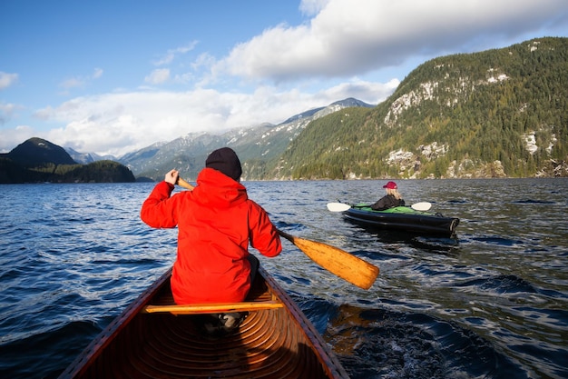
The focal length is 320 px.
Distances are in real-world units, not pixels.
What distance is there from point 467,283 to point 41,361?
10.1m

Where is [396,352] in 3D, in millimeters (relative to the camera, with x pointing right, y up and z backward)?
(2008, -2910, -5711)

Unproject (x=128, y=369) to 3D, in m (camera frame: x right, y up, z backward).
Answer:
(-1.99, -2.29, -4.07)

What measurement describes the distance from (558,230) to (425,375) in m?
15.5

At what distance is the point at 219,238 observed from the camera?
13.1 feet

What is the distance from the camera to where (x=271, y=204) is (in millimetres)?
37219

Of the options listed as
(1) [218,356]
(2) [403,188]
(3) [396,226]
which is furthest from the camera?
(2) [403,188]

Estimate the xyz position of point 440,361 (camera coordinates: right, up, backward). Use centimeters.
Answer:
(266, -292, -542)

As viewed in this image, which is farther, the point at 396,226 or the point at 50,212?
the point at 50,212

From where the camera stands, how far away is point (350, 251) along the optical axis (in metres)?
13.4

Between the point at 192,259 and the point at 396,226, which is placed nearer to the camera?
the point at 192,259

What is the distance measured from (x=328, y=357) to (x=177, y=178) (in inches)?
143

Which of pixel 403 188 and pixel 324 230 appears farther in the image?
pixel 403 188

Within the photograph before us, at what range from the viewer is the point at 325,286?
31.0 feet

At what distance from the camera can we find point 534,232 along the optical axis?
51.1 ft

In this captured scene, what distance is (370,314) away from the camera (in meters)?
7.33

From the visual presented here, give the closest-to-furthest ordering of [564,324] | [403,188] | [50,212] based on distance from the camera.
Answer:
[564,324] → [50,212] → [403,188]

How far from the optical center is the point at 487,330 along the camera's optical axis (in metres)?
6.35

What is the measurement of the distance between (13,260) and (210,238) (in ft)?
44.4

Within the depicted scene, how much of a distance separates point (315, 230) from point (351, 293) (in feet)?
32.7

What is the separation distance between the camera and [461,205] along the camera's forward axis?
93.5 feet

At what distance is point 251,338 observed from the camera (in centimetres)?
524

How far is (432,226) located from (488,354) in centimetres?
978
